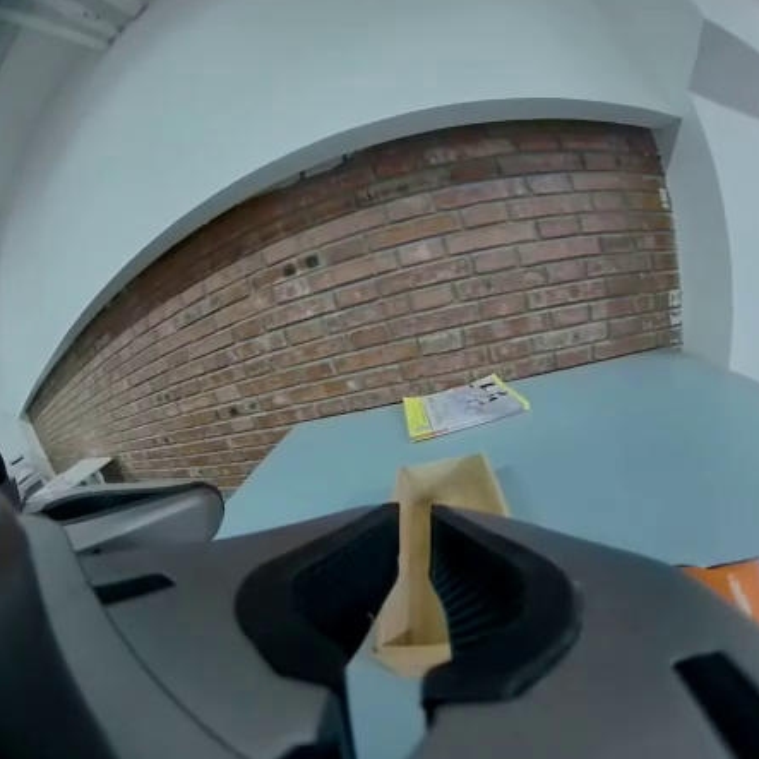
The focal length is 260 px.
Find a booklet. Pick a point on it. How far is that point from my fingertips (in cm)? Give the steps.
Where the fingertips would meet: pixel (402, 503), depth ~ 10.7 cm
Booklet: pixel (470, 405), depth ~ 58.4 cm
Forward = object depth - fingertip depth = 58.4 - 10.7 = 47.7 cm
Right of the fingertips ~ 12.5 cm
Down from the fingertips ~ 0.0 cm
Total distance = sqrt(forward**2 + right**2 + down**2) = sqrt(47.7**2 + 12.5**2 + 0.0**2) = 49.3 cm
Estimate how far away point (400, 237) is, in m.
0.59
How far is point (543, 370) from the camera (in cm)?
68.8
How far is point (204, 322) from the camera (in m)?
0.69
